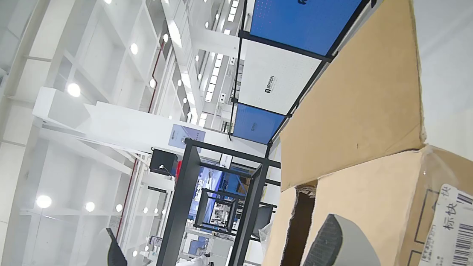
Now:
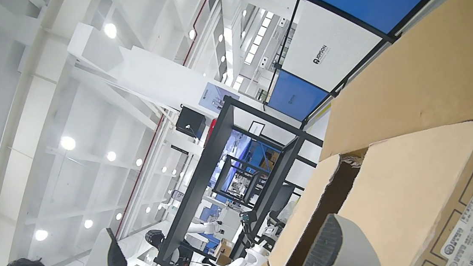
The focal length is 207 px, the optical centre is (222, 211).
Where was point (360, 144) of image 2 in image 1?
[311, 176]
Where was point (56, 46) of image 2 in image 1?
[22, 111]
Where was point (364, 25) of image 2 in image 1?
[303, 52]
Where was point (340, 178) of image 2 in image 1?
[300, 210]
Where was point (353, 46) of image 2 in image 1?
[297, 72]
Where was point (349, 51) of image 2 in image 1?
[296, 76]
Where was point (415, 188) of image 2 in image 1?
[369, 227]
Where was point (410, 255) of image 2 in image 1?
out of view
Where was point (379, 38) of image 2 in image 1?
[319, 60]
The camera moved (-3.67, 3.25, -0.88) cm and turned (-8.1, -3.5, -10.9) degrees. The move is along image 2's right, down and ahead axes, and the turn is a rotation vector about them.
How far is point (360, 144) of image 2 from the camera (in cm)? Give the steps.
Match in image 1: (311, 176)
Lens distortion: too large to triangulate
Estimated depth ≈ 25.8 cm
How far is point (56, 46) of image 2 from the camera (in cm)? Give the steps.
Match in image 1: (22, 111)
Lens distortion: too large to triangulate
Estimated depth ≈ 267.9 cm
